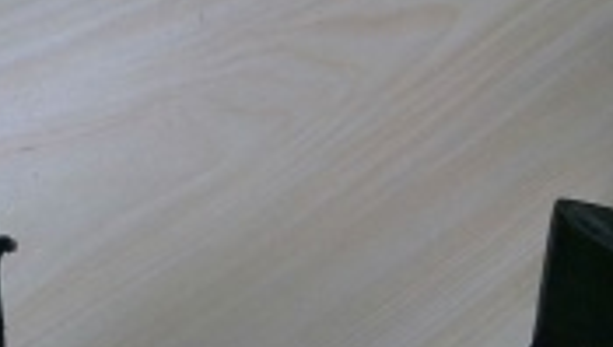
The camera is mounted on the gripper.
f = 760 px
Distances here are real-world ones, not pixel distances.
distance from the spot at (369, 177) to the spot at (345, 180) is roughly 1 cm
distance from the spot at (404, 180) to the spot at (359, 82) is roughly 4 cm
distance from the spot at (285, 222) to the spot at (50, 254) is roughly 8 cm
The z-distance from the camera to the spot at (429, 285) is 29 cm.
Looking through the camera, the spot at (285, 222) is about 27 cm away.
